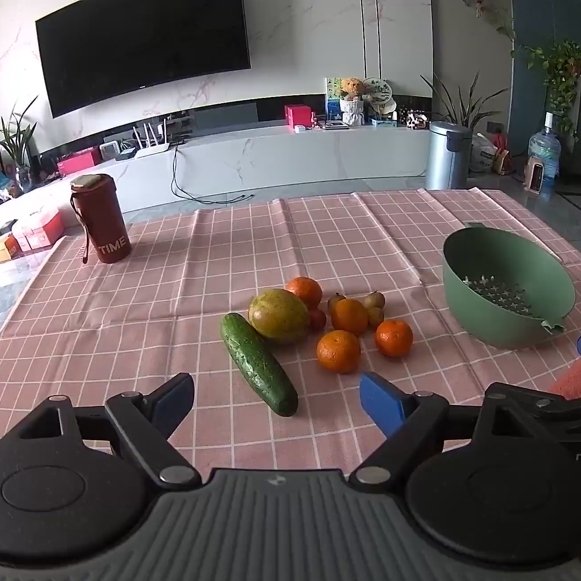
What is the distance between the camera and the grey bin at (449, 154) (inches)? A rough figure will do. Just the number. 57
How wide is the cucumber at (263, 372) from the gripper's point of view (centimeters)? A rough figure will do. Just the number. 4
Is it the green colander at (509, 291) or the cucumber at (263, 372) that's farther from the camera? green colander
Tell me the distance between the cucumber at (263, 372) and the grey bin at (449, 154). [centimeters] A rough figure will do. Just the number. 168
